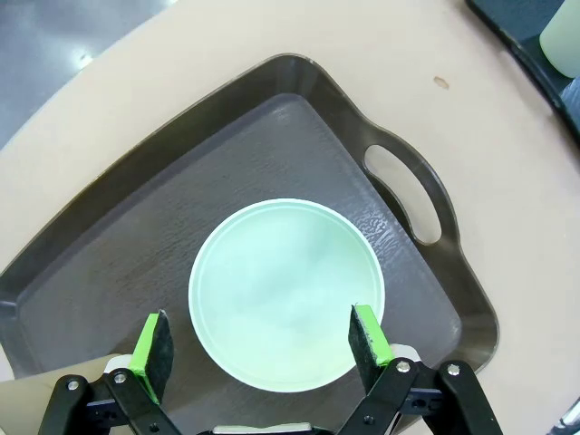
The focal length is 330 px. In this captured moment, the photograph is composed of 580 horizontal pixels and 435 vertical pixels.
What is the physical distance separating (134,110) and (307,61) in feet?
0.526

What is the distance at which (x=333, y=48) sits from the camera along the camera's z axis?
0.864 feet

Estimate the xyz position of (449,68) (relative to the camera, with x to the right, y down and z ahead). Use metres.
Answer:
(0.154, -0.145, 0.255)

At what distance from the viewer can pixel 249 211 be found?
190mm

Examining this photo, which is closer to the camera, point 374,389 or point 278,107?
point 374,389

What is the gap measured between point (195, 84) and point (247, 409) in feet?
0.900

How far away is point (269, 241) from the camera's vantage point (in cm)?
21.8

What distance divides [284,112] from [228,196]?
8.0 centimetres

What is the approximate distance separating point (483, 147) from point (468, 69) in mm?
81

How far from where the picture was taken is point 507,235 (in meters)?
0.234

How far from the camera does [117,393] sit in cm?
8.1

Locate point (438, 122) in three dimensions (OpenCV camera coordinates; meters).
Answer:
(0.132, -0.087, 0.249)

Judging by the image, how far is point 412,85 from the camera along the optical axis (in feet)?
0.836

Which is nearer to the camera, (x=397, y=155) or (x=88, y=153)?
(x=397, y=155)

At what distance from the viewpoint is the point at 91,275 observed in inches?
9.70

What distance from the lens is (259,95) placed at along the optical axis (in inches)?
9.84

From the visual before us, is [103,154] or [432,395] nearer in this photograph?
[432,395]

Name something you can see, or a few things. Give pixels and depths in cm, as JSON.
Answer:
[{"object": "mint green bowl", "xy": [285, 295], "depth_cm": 22.9}]
